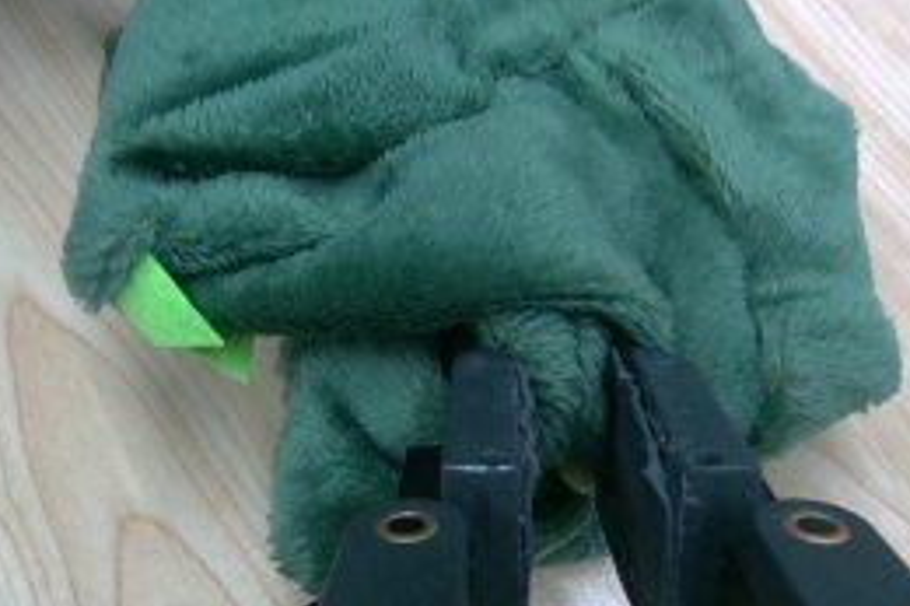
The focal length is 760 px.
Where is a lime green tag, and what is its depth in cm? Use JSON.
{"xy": [155, 306], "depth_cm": 10.0}
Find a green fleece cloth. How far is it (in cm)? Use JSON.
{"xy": [491, 138], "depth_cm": 9.5}
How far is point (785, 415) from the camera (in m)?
0.112
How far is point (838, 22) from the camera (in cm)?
22.2
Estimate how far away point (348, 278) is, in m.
0.092
